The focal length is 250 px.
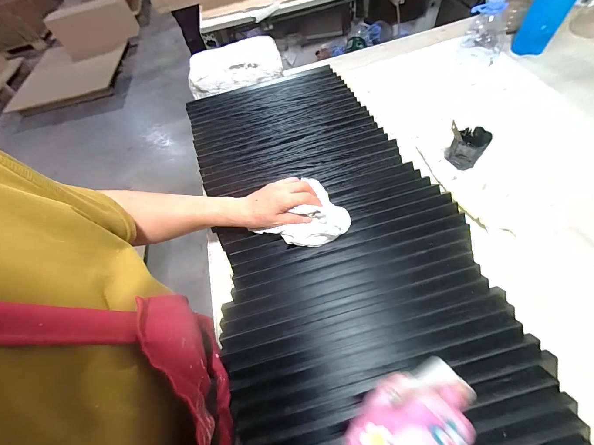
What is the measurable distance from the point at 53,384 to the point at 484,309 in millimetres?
443

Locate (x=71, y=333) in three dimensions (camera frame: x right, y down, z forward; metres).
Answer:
(-0.146, 0.072, 0.167)

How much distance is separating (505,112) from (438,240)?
16.26 inches

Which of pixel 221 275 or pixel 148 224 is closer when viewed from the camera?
pixel 148 224

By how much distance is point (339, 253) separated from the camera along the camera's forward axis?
413 mm

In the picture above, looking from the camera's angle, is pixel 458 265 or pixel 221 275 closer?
pixel 458 265

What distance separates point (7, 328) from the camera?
0.144m

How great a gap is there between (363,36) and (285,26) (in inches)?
19.52

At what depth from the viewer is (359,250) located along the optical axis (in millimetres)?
411

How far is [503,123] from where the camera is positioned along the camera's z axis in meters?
0.559

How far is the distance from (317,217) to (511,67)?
0.683 m

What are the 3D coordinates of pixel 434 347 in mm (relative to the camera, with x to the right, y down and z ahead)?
(178, 162, 329)

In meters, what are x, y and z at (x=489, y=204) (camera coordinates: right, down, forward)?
(0.350, -0.032, 0.461)

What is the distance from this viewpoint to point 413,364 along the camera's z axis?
1.057 feet

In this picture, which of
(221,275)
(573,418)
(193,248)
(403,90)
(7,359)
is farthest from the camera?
(193,248)

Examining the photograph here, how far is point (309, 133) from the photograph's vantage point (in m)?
0.564

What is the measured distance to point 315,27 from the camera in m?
1.560

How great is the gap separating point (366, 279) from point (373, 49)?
2.482 ft

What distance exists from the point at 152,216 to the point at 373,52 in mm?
793

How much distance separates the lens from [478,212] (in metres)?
0.456

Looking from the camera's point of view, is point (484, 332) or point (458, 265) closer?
point (484, 332)

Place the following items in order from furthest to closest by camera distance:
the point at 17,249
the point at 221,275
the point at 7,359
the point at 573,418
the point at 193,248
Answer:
the point at 193,248 > the point at 221,275 > the point at 573,418 > the point at 17,249 > the point at 7,359

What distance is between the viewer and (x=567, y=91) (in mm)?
591
